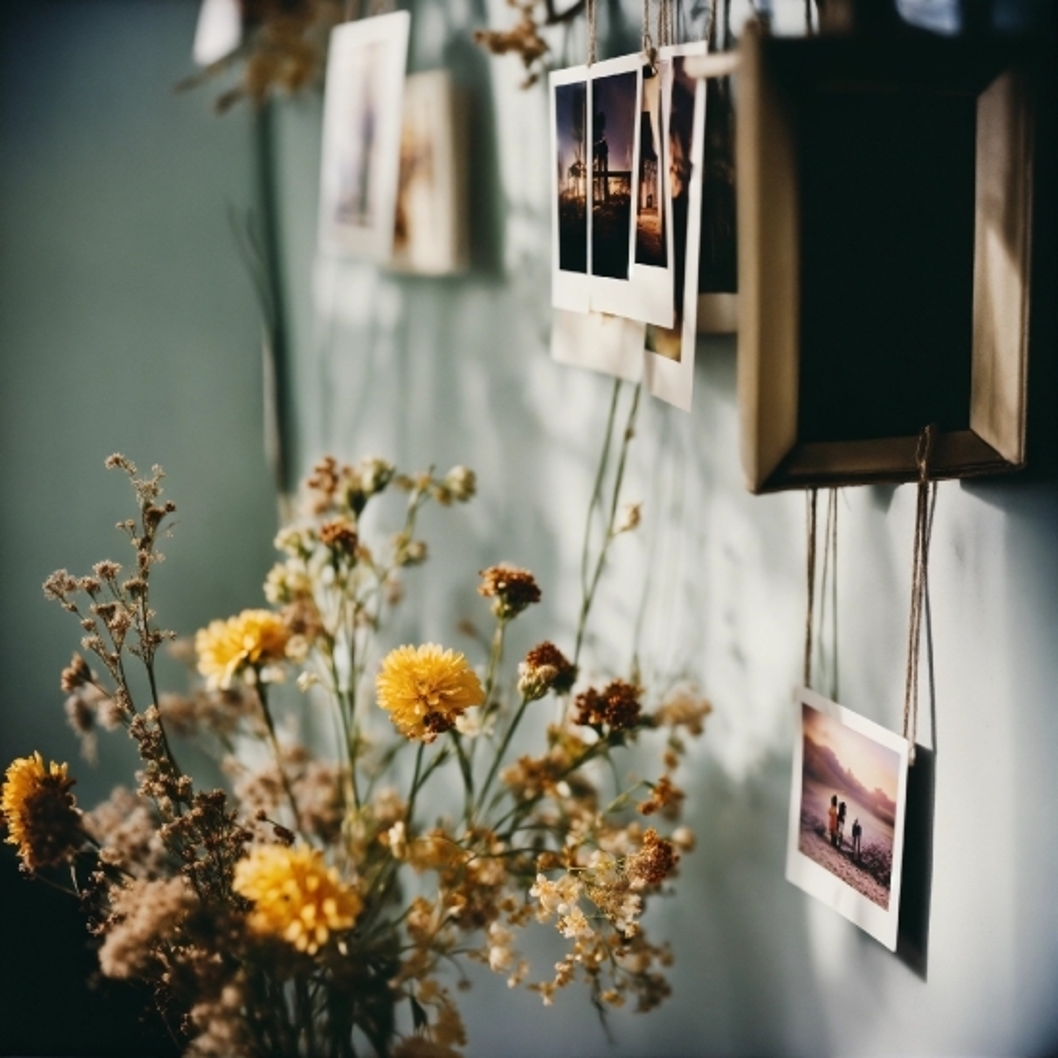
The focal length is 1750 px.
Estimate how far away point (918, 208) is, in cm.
45.6
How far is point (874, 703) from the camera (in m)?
0.523
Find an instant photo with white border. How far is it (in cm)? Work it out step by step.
Pixel: (656, 364)
Opposite edges: (676, 406), (691, 45)
Apparent size = sqrt((691 - 676)**2 + (406 - 45)**2) = 361 px
True size ~ 11.4 cm
Distance = focal length * true size / apparent size = 1750 * 11.4 / 361 = 55.3 cm
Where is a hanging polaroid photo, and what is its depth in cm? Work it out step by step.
Pixel: (683, 227)
Opposite edges: (676, 404), (687, 47)
Apparent size = sqrt((687 - 676)**2 + (404 - 47)**2) = 357 px
True size ~ 10.5 cm
Distance = focal length * true size / apparent size = 1750 * 10.5 / 357 = 51.5 cm
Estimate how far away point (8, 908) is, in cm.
70.9
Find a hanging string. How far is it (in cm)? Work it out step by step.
Pixel: (920, 587)
Opposite edges: (908, 760), (928, 429)
Apparent size = sqrt((928 - 908)**2 + (760 - 429)**2) = 332 px
True size ~ 9.2 cm
Distance = focal length * true size / apparent size = 1750 * 9.2 / 332 = 48.5 cm
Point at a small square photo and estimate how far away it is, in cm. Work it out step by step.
Pixel: (849, 814)
Opposite edges: (833, 703), (872, 935)
Apparent size = sqrt((872 - 833)**2 + (935 - 703)**2) = 235 px
True size ~ 7.0 cm
Distance = focal length * true size / apparent size = 1750 * 7.0 / 235 = 52.1 cm
